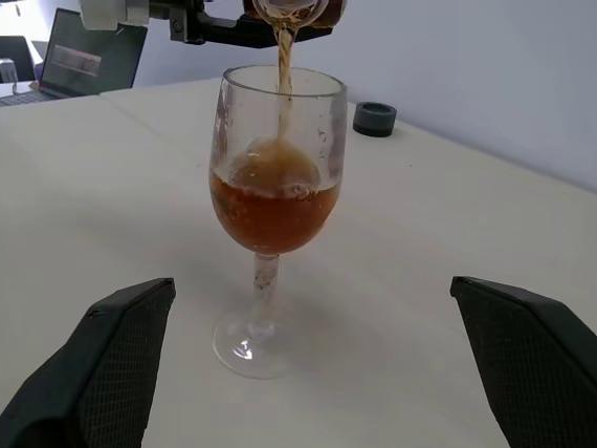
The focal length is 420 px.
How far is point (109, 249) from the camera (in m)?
0.350
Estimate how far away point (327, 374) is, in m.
0.267
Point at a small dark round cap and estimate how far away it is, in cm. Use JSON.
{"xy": [374, 118], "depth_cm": 61.4}
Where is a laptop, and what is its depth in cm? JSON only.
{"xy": [87, 62], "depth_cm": 100.4}
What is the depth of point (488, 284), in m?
0.091
